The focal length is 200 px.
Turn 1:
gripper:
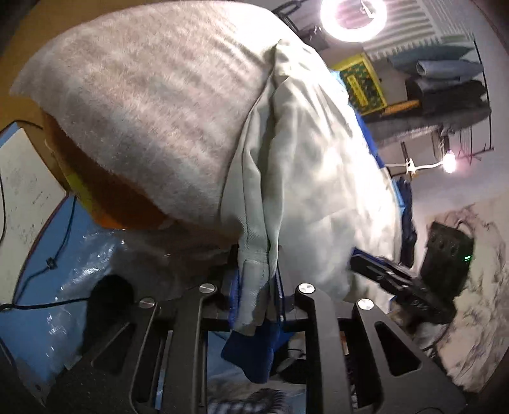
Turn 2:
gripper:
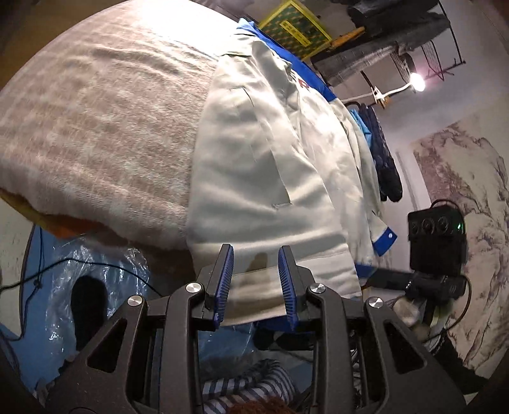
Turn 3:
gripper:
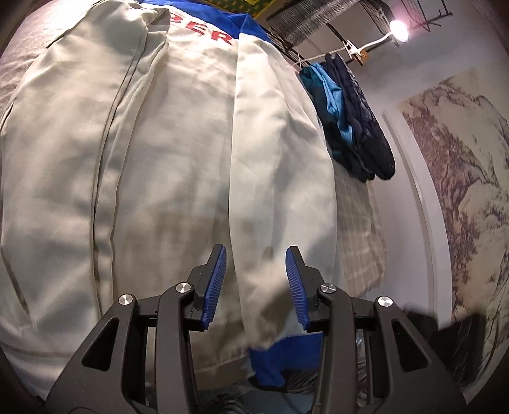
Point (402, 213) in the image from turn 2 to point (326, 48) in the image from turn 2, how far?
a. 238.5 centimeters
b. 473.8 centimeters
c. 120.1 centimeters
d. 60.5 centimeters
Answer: c
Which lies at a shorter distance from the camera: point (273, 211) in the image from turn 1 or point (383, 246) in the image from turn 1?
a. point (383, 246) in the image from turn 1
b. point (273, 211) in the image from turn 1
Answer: b
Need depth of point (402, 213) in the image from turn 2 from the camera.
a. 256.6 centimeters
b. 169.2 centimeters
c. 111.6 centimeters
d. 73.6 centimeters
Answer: c
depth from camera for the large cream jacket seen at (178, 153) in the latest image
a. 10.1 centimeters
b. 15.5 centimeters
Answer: b
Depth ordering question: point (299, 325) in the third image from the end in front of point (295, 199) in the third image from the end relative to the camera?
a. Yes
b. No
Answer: a
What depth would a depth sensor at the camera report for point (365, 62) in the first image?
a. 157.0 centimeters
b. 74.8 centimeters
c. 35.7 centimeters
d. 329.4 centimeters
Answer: b
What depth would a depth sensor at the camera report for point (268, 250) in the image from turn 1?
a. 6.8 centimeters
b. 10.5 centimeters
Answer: b
